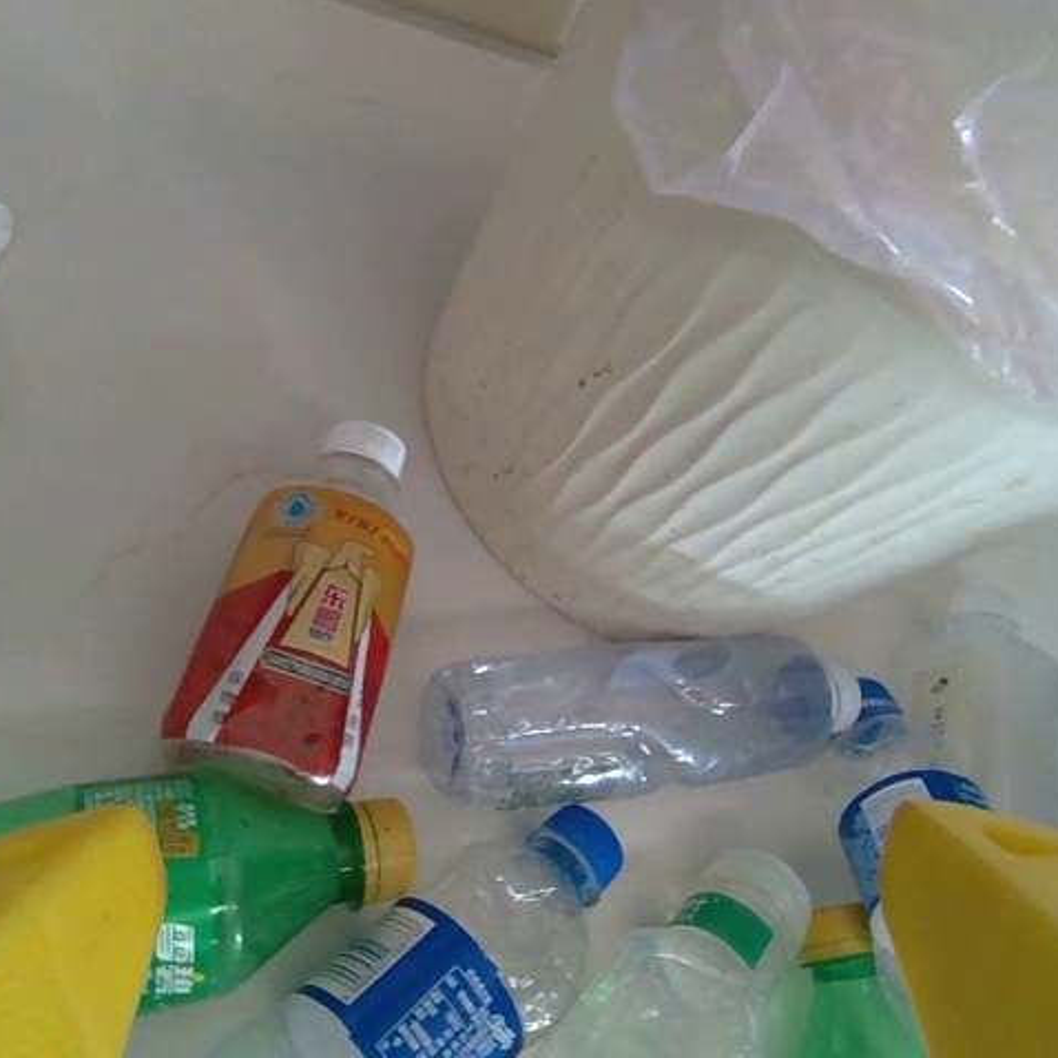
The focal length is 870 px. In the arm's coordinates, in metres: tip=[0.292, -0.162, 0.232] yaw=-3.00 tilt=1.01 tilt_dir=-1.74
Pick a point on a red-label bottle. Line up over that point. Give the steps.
Red-label bottle: at (295, 638)
Where the gripper would land: (250, 929)
Gap right in the image ≈ 0.002 m
Gap up in the image ≈ 0.078 m
Image right, in the arm's axes = (cos(yaw), sin(yaw)) = (cos(-3.00), sin(-3.00)) = (-0.990, -0.141)
Image up, in the arm's axes = (-sin(yaw), cos(yaw)) = (0.141, -0.990)
Move = gap right × image right + gap up × image up = 0.002 × (-0.990, -0.141) + 0.078 × (0.141, -0.990) = (0.009, -0.078) m
New position = tip + move = (0.292, -0.162) + (0.009, -0.078) = (0.301, -0.240) m
Distance to move = √(0.009² + (-0.078)²) = 0.079 m
Lined up before the move (within 0.02 m)? 0.079 ≥ 0.02, so no
